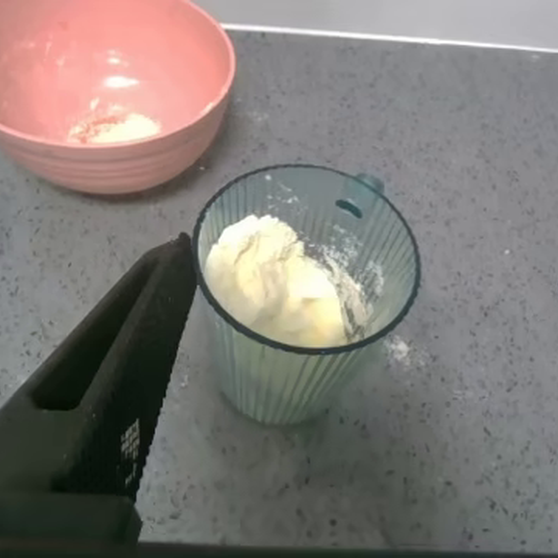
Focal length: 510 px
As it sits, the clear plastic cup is 10.2 centimetres tall.
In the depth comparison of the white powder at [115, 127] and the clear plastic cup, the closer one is the clear plastic cup.
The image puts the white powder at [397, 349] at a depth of 29.3 centimetres.
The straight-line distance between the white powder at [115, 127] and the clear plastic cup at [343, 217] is 20.0 centimetres.
